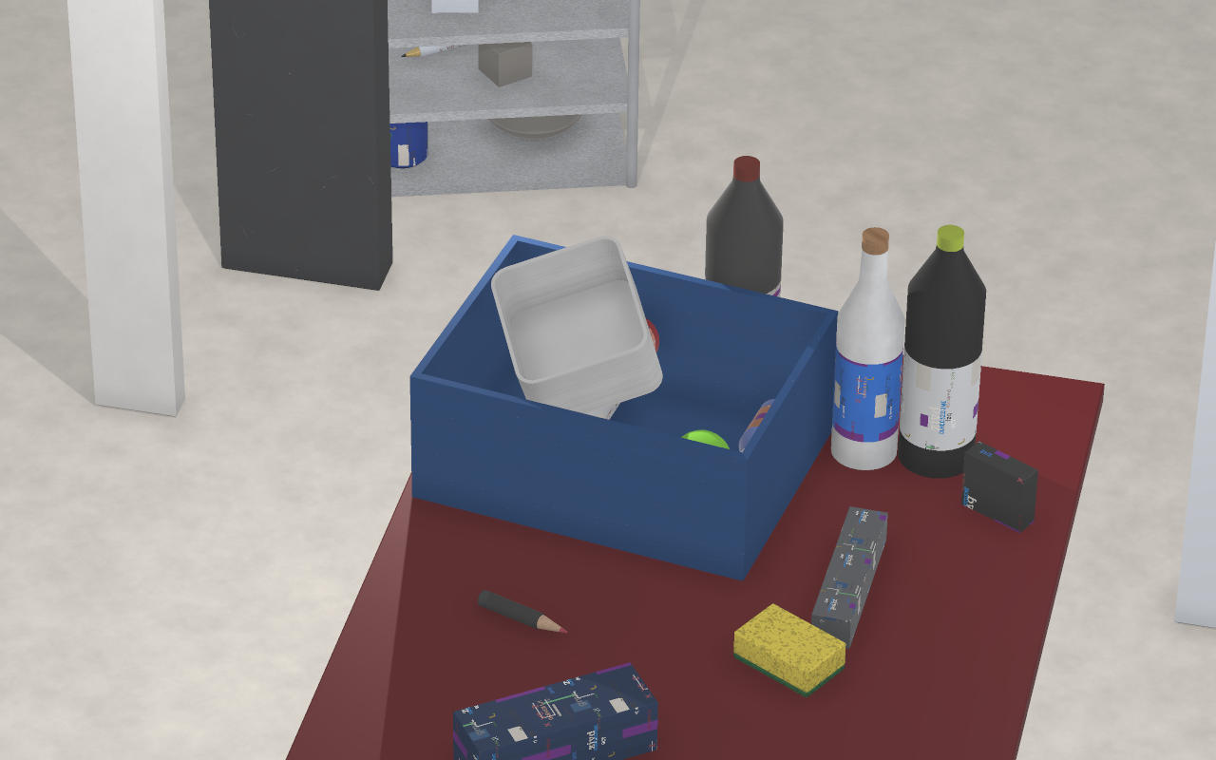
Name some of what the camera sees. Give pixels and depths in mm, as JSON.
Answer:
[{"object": "bin", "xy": [577, 327], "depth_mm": 5214}]

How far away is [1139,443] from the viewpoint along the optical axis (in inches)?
259.03

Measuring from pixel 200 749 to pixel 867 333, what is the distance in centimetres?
132.3

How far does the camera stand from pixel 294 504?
21.138 feet

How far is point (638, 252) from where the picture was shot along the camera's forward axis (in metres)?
6.952

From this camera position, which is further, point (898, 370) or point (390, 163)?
point (390, 163)

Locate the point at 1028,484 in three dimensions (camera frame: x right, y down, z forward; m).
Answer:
(0.470, 0.116, 5.126)

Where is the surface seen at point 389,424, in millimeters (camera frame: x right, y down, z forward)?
(-314, 64, 6597)

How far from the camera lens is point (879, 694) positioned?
4.931 m

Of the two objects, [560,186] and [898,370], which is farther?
[560,186]

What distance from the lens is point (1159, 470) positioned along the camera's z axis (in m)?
6.528

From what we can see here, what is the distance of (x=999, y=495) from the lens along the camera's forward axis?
5.151 meters

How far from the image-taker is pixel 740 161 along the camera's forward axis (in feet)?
17.055

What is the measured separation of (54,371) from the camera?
6690mm

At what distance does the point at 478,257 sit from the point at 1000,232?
800 mm

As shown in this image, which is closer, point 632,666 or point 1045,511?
point 632,666

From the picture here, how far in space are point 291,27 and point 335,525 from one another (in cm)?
74.7

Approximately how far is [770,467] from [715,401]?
0.269 m
